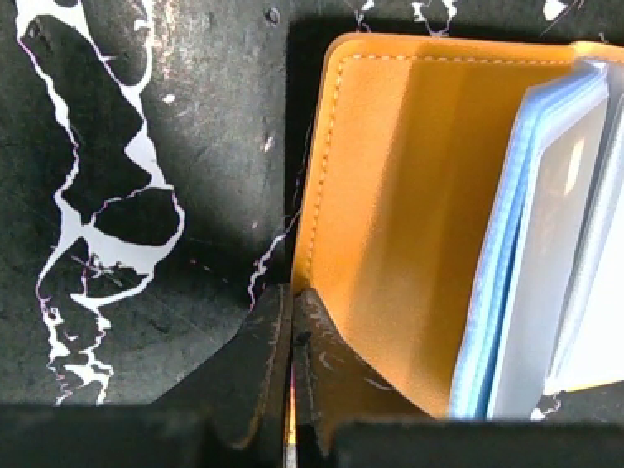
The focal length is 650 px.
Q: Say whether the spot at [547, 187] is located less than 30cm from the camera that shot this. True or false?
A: true
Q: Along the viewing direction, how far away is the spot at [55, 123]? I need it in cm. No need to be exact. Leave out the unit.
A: 12
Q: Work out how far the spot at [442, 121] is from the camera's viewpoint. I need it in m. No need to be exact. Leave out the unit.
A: 0.14
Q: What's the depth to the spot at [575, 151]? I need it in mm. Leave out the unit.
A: 132
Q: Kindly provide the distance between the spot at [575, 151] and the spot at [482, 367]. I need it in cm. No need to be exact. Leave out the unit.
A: 5
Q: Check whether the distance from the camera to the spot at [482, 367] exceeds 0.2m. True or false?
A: false
